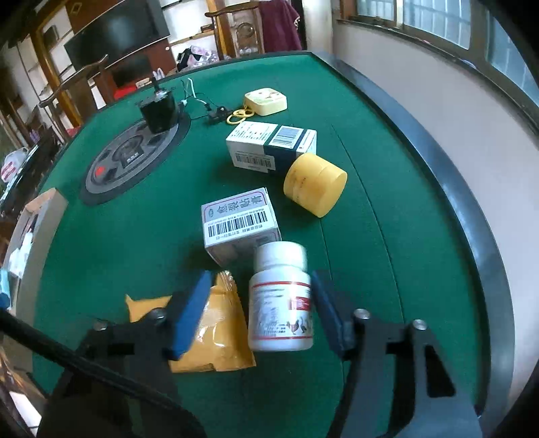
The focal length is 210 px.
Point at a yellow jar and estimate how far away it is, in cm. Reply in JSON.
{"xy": [314, 184], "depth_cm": 14.5}
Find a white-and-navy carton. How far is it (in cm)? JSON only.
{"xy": [273, 148], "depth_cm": 17.3}
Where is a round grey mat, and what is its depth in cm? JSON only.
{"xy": [135, 159], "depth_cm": 26.2}
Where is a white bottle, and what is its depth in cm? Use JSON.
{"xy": [282, 297], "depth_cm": 9.8}
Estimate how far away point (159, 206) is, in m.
0.200
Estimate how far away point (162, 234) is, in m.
0.180
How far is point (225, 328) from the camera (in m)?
0.111
